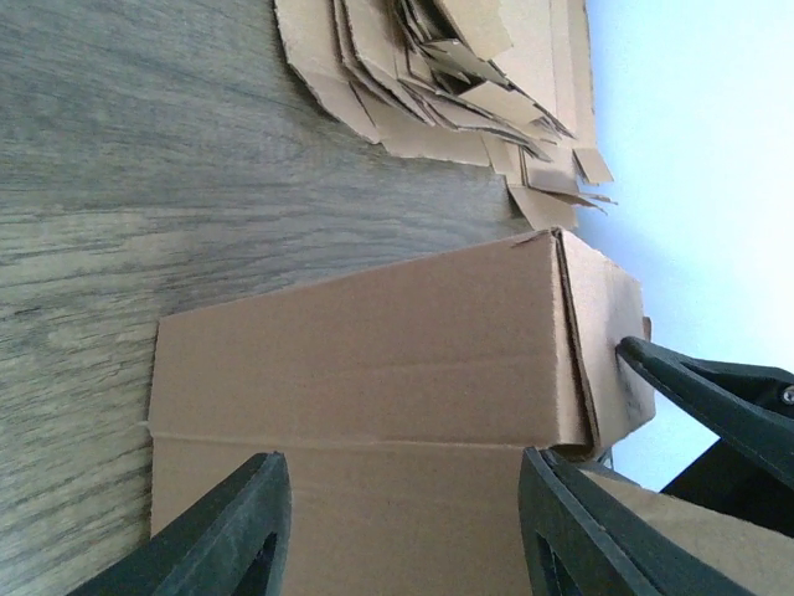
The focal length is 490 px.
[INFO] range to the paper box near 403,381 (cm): 13
